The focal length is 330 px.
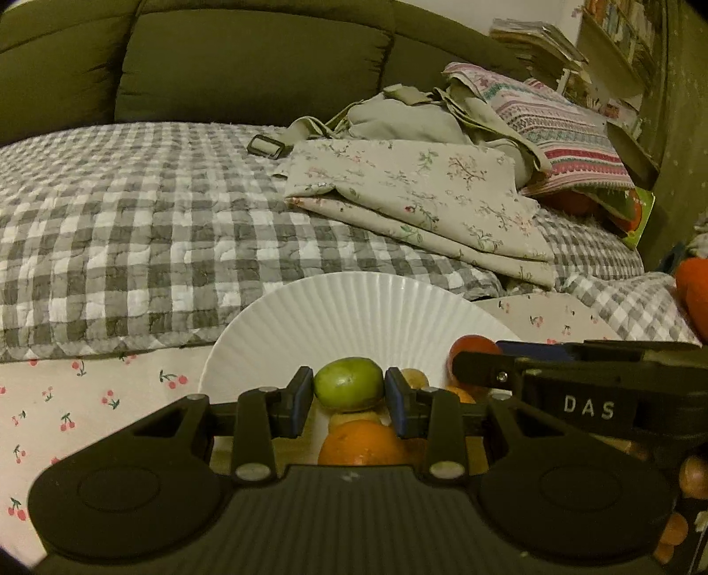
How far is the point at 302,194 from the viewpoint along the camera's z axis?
248 millimetres

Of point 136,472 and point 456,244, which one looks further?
point 456,244

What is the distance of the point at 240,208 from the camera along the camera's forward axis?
0.244 meters

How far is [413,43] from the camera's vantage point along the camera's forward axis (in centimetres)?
61.5

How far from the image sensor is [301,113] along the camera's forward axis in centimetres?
57.1

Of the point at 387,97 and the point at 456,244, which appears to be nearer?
the point at 456,244

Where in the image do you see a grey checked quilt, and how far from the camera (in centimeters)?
(132,230), 19.0 centimeters

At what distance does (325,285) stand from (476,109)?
19.70 inches

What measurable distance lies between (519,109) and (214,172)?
1.602 feet

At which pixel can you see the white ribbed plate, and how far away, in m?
(354,309), 0.220 m

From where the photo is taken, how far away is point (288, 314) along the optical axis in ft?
0.645

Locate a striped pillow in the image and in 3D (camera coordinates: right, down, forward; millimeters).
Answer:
[557,132], at (354, -281, 426)

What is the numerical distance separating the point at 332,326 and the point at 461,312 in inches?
3.75

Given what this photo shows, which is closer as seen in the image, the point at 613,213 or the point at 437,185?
the point at 437,185

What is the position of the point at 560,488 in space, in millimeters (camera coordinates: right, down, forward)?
(42, 38, 47)

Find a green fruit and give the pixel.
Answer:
(349, 385)

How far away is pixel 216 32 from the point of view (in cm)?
45.8

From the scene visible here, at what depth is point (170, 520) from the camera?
4.1 centimetres

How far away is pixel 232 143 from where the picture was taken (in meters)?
0.428

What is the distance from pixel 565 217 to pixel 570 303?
0.926 ft

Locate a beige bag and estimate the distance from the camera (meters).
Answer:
[407,119], 0.468 meters

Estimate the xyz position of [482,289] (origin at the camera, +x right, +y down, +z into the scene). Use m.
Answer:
(0.113, -0.007, 0.266)
